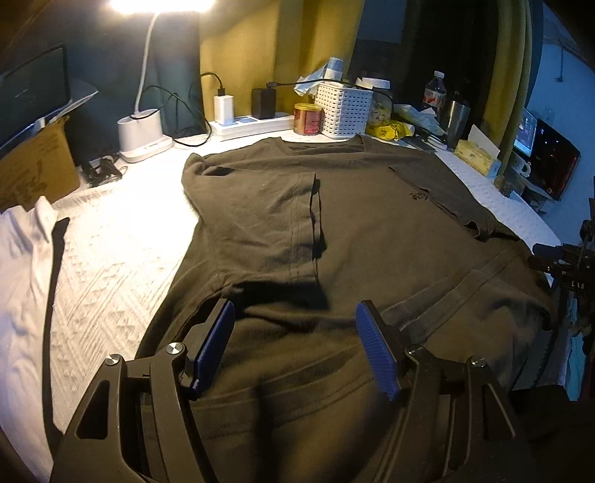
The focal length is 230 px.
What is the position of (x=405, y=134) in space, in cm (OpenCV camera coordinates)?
(26.9, -27.5, 46.9)

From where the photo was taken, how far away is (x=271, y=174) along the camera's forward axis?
287 millimetres

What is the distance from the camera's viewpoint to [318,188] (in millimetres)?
275

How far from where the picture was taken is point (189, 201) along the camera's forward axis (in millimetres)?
241

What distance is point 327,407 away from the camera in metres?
0.108

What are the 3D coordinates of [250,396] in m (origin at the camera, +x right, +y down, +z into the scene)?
(-0.027, 0.089, 0.111)

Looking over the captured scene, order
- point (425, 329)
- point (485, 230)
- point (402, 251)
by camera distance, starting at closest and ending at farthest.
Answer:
point (425, 329) → point (402, 251) → point (485, 230)

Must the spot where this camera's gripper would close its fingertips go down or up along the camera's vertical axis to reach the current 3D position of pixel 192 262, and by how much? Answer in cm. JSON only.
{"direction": "up", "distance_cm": 2.1}

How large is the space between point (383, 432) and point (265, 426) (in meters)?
0.071

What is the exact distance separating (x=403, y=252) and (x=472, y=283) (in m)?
0.088

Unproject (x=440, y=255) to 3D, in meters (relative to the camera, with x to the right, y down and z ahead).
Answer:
(0.157, 0.011, 0.214)

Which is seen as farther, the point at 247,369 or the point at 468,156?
the point at 468,156

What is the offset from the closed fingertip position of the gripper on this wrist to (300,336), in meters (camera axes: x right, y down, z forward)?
(0.003, 0.027, 0.016)

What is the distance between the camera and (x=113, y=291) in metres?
0.147

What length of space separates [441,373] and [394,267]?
0.143 meters

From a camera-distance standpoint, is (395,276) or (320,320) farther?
(395,276)

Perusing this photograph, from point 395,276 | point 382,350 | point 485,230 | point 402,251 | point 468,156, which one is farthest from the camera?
point 468,156

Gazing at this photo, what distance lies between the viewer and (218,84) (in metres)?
0.350

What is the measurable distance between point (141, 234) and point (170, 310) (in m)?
0.108

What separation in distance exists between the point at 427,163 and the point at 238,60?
424mm

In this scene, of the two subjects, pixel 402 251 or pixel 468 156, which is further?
pixel 468 156

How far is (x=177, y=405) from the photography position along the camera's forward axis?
46mm

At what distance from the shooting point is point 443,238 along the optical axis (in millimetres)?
235

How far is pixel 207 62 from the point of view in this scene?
0.307 metres

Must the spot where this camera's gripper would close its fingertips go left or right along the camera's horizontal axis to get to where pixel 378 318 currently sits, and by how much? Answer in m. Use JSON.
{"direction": "right", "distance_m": 0.038}

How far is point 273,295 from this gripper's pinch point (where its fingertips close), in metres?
0.033

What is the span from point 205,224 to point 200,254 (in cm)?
3.6
